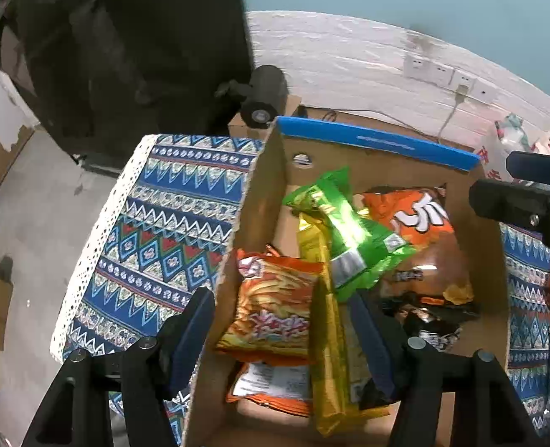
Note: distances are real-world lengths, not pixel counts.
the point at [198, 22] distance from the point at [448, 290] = 0.661 meters
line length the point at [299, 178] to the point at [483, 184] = 0.238 meters
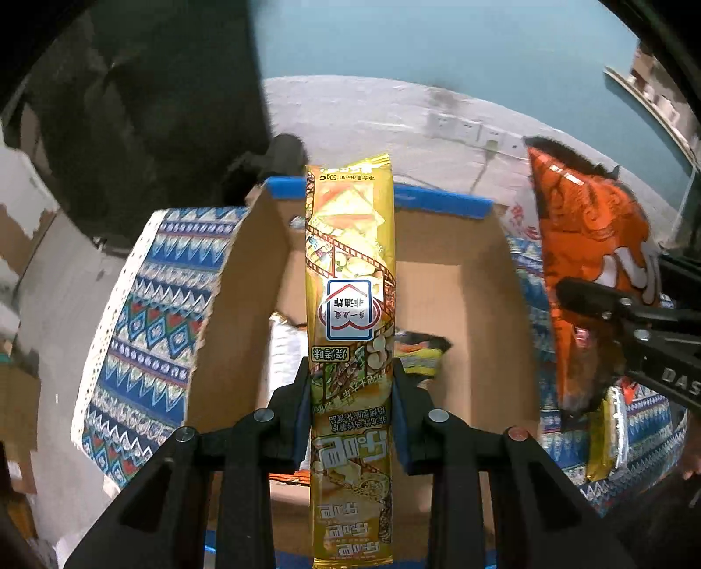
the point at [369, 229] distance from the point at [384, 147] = 0.805 meters
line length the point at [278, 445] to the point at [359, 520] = 0.061 meters
